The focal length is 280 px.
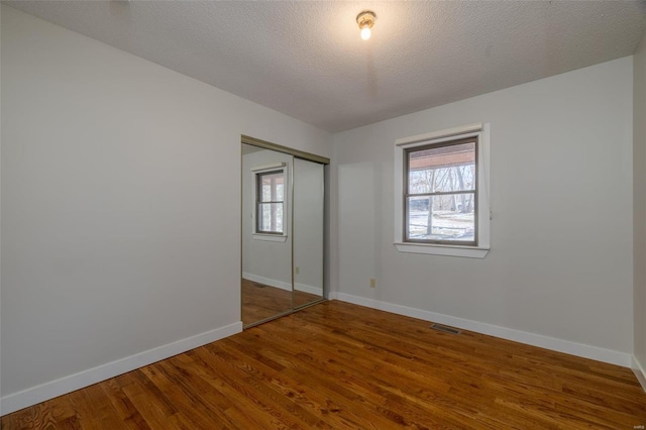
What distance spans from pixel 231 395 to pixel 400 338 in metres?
1.67

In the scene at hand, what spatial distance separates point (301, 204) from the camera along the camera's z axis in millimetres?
3873

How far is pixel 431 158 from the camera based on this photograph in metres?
3.39

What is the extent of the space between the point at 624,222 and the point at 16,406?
457 centimetres

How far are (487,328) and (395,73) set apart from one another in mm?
2712

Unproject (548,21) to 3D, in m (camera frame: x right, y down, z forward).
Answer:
(1.51, -1.29, 1.87)

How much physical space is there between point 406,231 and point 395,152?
3.35ft

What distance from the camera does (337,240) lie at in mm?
4219

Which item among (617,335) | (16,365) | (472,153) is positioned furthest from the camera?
(472,153)

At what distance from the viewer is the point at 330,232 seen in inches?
166

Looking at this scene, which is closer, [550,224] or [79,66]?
[79,66]

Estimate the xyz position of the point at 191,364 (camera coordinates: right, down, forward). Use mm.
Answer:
(-1096, 1247, 2330)

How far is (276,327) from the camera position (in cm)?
313

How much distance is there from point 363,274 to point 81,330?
2.99 m

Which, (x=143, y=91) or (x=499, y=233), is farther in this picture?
(x=499, y=233)

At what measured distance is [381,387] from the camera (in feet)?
6.66

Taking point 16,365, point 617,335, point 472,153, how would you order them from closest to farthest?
point 16,365, point 617,335, point 472,153

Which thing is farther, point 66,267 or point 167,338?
point 167,338

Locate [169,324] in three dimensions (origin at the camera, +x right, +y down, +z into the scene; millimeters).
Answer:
(-1360, 968, 2475)

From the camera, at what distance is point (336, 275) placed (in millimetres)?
4215

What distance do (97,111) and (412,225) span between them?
10.8ft

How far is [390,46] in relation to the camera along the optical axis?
2.14 m

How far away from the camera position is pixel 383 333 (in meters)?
2.96
